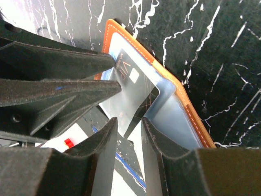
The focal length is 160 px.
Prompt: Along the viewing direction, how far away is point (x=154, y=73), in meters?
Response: ~0.118 meters

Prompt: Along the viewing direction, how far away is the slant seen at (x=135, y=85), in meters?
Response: ~0.137 meters

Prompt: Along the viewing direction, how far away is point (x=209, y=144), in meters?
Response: ~0.112 meters

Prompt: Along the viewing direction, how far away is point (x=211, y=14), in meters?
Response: ~0.083 meters

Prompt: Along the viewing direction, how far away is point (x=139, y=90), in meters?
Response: ~0.135 meters

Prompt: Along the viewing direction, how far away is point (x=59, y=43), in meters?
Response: ~0.126 meters

